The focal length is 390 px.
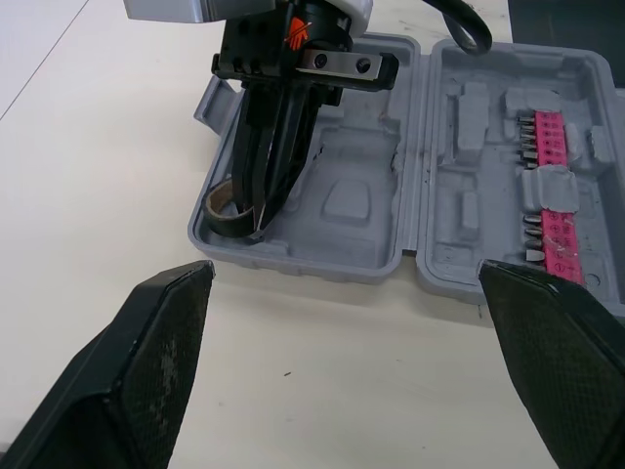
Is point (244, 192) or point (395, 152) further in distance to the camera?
point (395, 152)

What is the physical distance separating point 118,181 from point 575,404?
276 mm

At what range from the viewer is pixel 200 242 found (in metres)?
0.214

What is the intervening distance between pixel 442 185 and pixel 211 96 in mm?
155

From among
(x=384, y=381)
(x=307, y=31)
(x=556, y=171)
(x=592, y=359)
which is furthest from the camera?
(x=556, y=171)

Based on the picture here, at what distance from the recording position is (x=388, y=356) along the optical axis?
198 millimetres

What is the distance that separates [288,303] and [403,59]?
198 mm

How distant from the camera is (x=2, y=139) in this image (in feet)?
0.972

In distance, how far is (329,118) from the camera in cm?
26.3

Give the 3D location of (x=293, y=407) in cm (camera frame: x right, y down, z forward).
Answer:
(-1.1, 8.6, 19.0)

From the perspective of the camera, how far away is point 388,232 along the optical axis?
0.223 metres

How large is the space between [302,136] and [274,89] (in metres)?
0.026

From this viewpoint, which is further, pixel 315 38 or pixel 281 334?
pixel 281 334

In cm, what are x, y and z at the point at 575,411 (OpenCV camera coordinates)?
(4.5, 3.1, 6.6)

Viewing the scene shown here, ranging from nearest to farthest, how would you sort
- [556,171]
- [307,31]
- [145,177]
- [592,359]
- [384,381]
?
[592,359] → [307,31] → [384,381] → [556,171] → [145,177]

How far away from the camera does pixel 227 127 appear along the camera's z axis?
24.9 cm

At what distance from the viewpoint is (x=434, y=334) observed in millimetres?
202

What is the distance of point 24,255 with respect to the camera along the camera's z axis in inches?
9.58

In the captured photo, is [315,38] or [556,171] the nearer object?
[315,38]

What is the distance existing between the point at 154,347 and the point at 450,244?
183 millimetres

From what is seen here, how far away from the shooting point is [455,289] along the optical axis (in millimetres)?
196

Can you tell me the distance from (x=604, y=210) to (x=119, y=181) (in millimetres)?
307

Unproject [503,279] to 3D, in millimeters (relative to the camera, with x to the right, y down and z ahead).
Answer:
(44, 11, 90)
